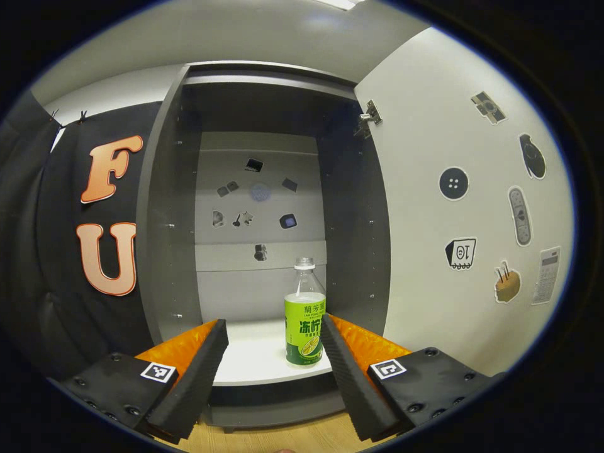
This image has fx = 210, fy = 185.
How far is the open cabinet at <166, 207> from the pale shelf at <253, 358>, in millimeters? -> 329mm
How far would I have to move to get from the bottle at <304, 313> to pixel <120, 169> in a straight line, in millimeters? -> 796mm
How far does pixel <264, 308> lie from the point of view of this shot, in millimeters? -> 483mm
How far is pixel <264, 308> located from pixel <112, 272>, in millimeters? -> 565mm
quick check: the pale shelf at <253, 358> or the open cabinet at <166, 207> closer to cam? -> the open cabinet
How far is pixel <236, 260> from pixel <292, 100>, in millimeters? -> 452mm
depth of pixel <155, 323>
(in millimeters) -> 166mm
